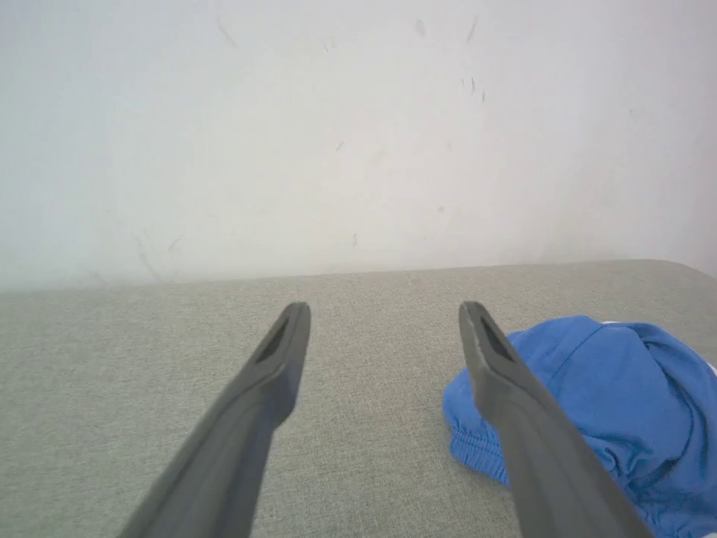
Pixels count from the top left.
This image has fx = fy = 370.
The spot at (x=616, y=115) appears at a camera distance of 50.6 cm.
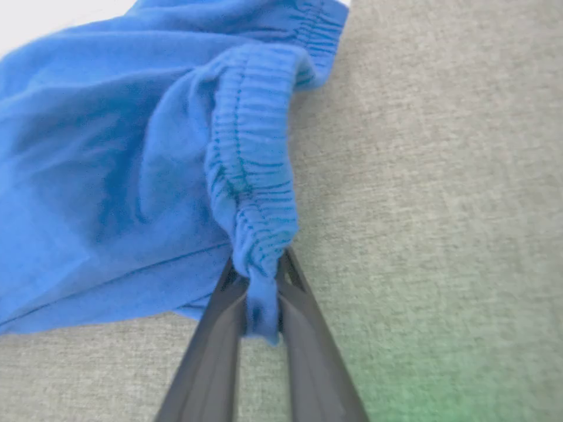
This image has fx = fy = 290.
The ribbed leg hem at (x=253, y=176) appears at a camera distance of 8.2 cm.
